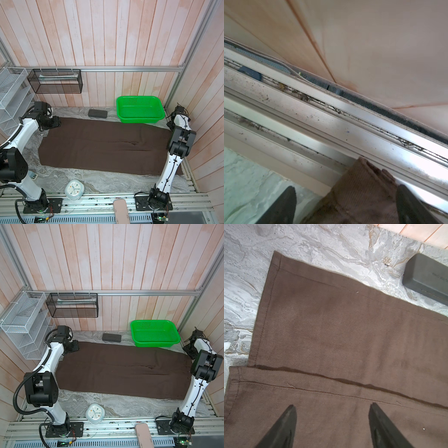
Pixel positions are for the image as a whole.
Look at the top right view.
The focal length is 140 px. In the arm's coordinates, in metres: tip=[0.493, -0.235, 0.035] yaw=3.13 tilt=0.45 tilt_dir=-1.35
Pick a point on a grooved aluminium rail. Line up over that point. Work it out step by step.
Grooved aluminium rail: pixel (305, 109)
Spot straight below the gripper: (348, 167)
Offset right in the image: about -0.050 m
Offset up in the image: about 0.049 m
Image right, in the arm's axes = (cos(yaw), sin(yaw)) = (cos(3.13), sin(3.13)) = (-1.000, 0.012)
Image up, in the arm's axes = (-sin(yaw), cos(yaw)) = (-0.012, -1.000)
Move = offset right * image right + offset up * image up = -0.050 * (-1.000, 0.012) + 0.049 * (-0.012, -1.000) = (0.049, -0.050) m
Goal = tip + move = (0.493, -0.235) + (0.049, -0.050) = (0.542, -0.285) m
Distance to move = sqrt(0.049^2 + (-0.050)^2) = 0.070 m
Lined up before the move (within 0.02 m)? 0.070 >= 0.02, so no
